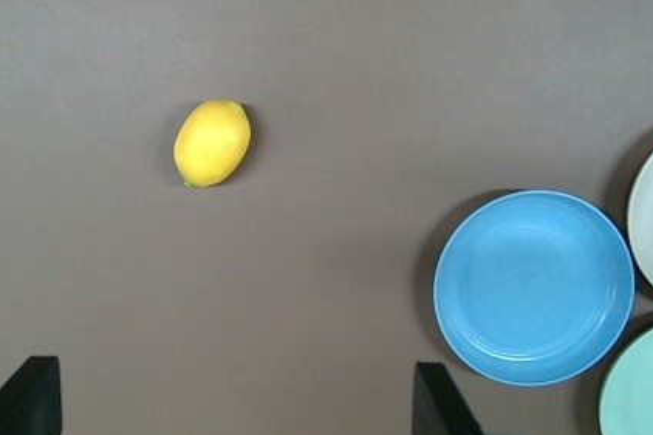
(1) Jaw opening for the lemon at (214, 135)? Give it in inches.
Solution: 2.6
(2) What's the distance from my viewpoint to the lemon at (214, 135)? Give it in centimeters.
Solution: 53.1
